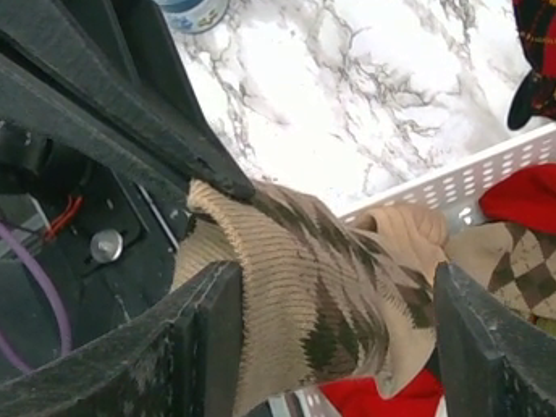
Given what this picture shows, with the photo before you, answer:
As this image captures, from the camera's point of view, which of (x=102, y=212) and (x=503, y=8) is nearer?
(x=503, y=8)

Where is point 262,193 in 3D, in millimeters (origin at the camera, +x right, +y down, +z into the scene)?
(-4, -4, 180)

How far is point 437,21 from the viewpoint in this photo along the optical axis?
539 millimetres

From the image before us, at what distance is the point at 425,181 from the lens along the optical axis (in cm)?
42.4

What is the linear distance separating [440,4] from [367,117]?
0.399ft

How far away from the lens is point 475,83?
20.30 inches

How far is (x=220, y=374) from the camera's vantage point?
0.397ft

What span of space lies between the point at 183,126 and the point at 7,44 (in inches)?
1.68

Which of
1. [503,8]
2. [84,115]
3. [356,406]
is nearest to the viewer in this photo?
[84,115]

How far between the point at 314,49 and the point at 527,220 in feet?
0.816

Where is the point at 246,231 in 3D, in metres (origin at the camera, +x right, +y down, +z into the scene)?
(-0.007, 0.006, 0.156)

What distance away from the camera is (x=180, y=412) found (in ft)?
0.320

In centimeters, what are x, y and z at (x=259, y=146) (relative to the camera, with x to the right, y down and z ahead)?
(-1.5, -5.5, 56.2)

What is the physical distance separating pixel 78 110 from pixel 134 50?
44mm

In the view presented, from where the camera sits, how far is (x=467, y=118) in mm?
511

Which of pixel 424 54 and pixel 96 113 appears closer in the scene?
pixel 96 113

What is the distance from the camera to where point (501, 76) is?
0.510 m

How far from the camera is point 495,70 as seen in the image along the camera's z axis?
20.20 inches

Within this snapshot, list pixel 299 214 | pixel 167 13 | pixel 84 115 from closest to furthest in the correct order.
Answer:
pixel 84 115, pixel 299 214, pixel 167 13

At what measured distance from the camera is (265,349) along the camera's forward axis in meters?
0.151

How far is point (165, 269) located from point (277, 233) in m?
0.407

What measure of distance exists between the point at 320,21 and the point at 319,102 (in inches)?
3.11

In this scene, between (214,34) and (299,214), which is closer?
(299,214)
